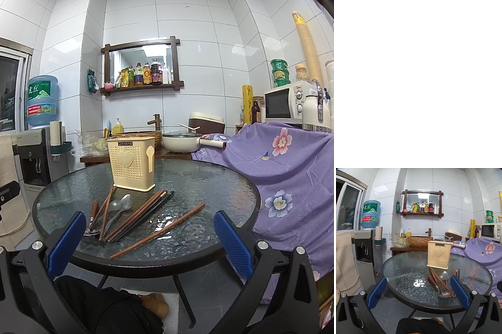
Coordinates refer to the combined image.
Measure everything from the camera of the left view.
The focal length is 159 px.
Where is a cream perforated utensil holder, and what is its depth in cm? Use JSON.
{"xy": [132, 163], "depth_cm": 46.5}
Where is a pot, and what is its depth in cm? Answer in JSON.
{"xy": [181, 145], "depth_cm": 99.7}
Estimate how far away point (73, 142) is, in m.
1.146
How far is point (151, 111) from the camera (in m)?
1.399
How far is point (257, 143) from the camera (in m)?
0.838
